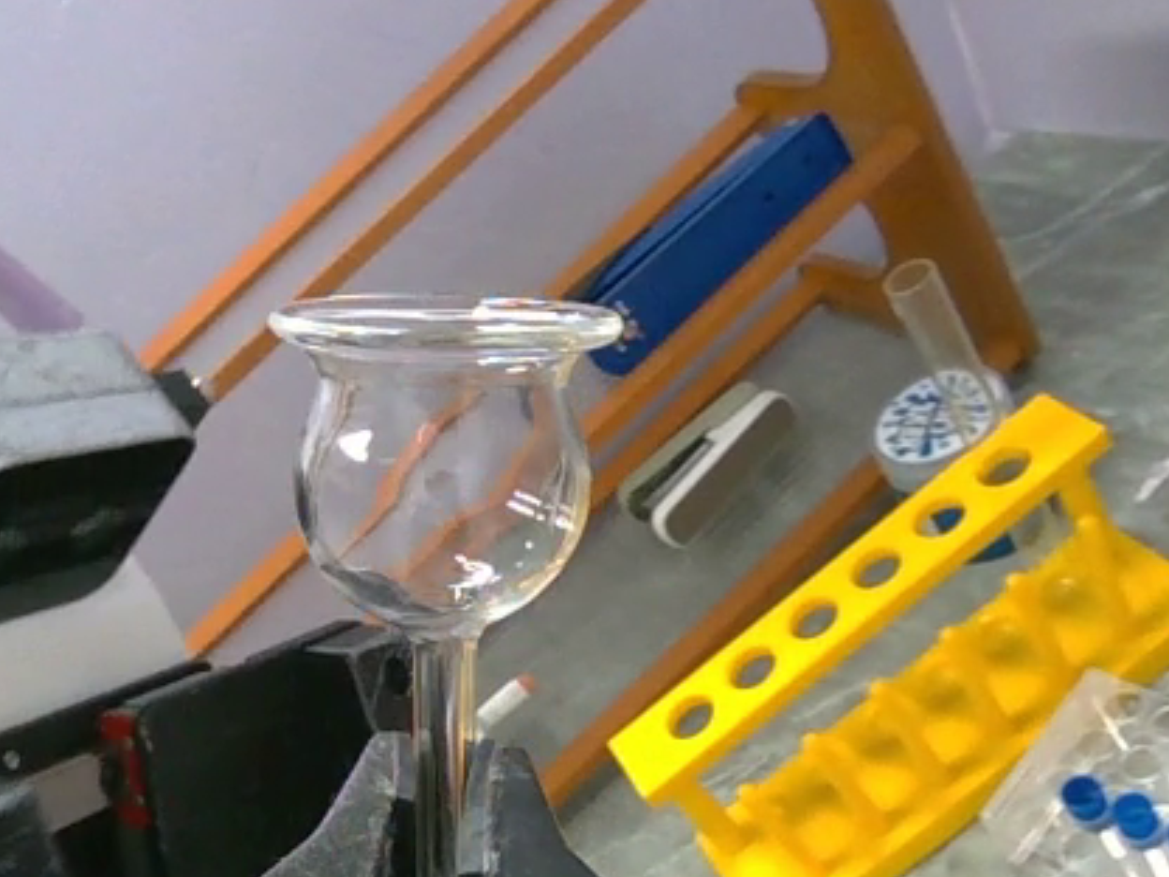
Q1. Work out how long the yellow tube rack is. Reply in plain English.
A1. close to 21.9cm

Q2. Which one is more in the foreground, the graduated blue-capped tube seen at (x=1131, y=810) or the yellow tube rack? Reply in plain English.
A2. Pretty sure it's the graduated blue-capped tube.

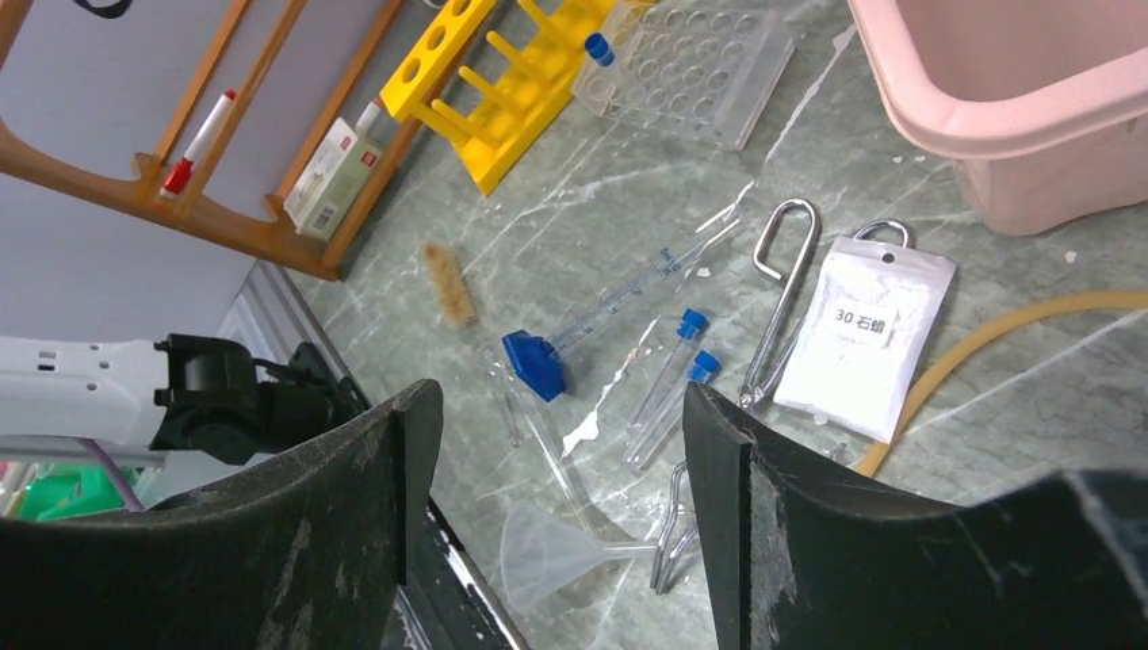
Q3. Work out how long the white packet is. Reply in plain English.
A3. close to 9.6cm

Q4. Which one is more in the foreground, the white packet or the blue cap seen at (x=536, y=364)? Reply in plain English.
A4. Pretty sure it's the white packet.

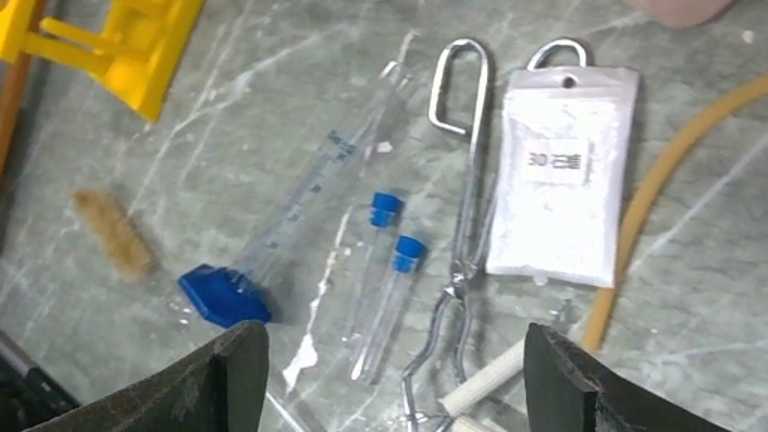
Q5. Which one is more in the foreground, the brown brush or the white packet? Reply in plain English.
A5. Pretty sure it's the white packet.

